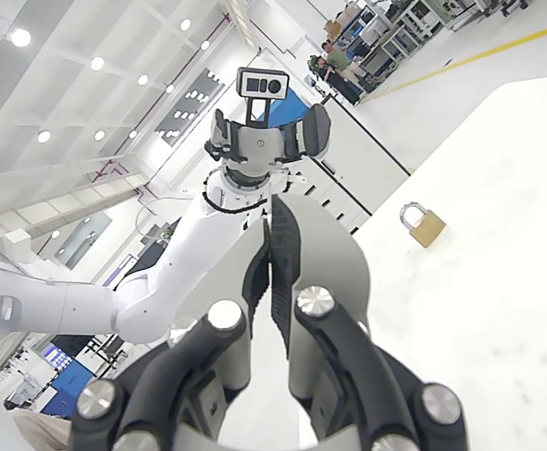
i need the depth for the padlock at column 424, row 223 Answer: It's about 0.51 metres away.
What's the distance to the spot at column 197, row 112 from the camera position? Answer: About 5.96 metres.
quick check: the spot at column 536, row 390 or the spot at column 7, row 58 closer to cam? Answer: That would be the spot at column 536, row 390.
Seen from the camera, which is farther off, the spot at column 86, row 12 or the spot at column 141, row 43? Answer: Looks like the spot at column 141, row 43.
